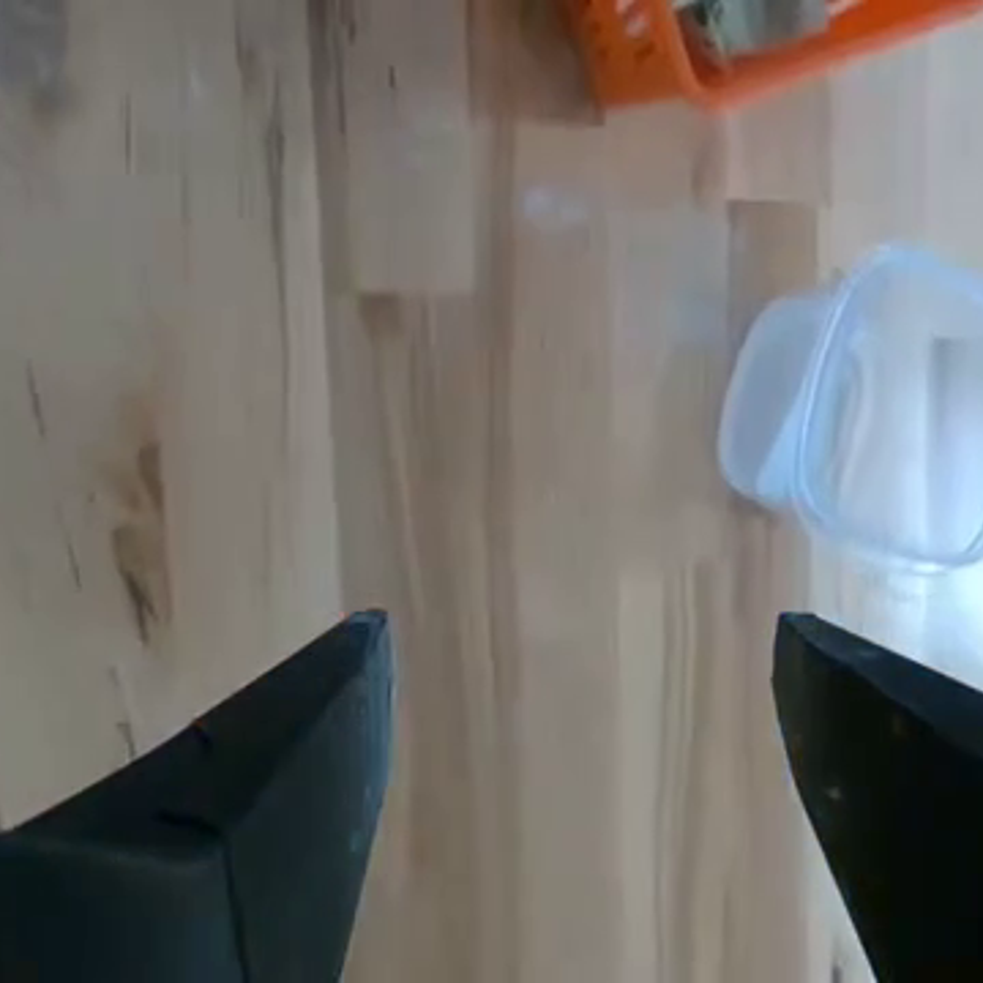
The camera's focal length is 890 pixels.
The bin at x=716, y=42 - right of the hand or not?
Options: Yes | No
Yes
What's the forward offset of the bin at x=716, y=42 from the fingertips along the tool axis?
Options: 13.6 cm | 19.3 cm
19.3 cm
